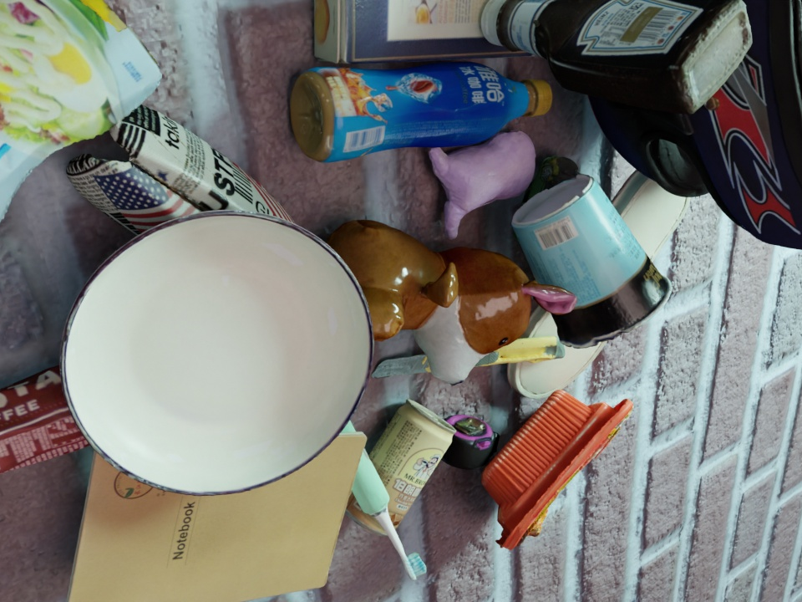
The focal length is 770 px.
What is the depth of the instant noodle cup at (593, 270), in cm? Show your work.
Endpoints: (558, 183), (625, 332)
Physical size ≈ 14.1 cm
Size in the image = √((625 - 558)² + (332 - 183)²) = 163 px
Depth = focal length × physical size / size in the image = 770 × 14.1 / 163 = 66.6 cm
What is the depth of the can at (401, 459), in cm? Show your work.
Endpoints: (434, 412), (361, 525)
Physical size ≈ 12.4 cm
Size in the image = √((434 - 361)² + (525 - 412)²) = 135 px
Depth = focal length × physical size / size in the image = 770 × 12.4 / 135 = 70.7 cm
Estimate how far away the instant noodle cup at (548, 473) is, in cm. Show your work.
Endpoints: (627, 399), (508, 549)
Physical size ≈ 19.5 cm
Size in the image = √((627 - 508)² + (549 - 399)²) = 191 px
Depth = focal length × physical size / size in the image = 770 × 19.5 / 191 = 78.6 cm
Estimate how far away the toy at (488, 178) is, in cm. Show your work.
Endpoints: (434, 174), (535, 151)
Physical size ≈ 8.9 cm
Size in the image = √((535 - 434)² + (174 - 151)²) = 104 px
Depth = focal length × physical size / size in the image = 770 × 8.9 / 104 = 65.9 cm
